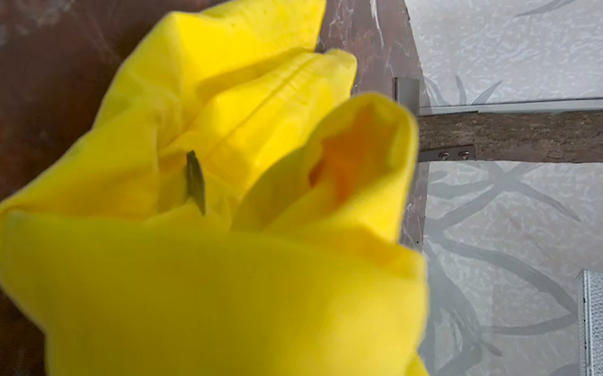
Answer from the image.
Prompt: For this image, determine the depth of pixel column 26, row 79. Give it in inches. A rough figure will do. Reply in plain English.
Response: The camera is 4 inches from pixel column 26, row 79.

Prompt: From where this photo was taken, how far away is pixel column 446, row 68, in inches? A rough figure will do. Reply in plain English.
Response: About 29 inches from the camera.

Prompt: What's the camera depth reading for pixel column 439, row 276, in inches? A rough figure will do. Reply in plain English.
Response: Close to 31 inches.

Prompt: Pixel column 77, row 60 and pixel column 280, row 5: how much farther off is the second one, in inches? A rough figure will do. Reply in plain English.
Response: Pixel column 280, row 5 is 3 inches farther back.

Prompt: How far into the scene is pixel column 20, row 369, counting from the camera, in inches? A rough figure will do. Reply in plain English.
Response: About 4 inches.

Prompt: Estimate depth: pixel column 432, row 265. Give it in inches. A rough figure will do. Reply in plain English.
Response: Estimated at 31 inches.

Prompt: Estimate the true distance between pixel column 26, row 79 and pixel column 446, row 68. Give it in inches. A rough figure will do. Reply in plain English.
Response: Best guess: 29 inches.

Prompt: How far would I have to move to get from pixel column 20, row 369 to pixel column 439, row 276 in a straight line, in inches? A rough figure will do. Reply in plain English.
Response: About 30 inches, straight-line.

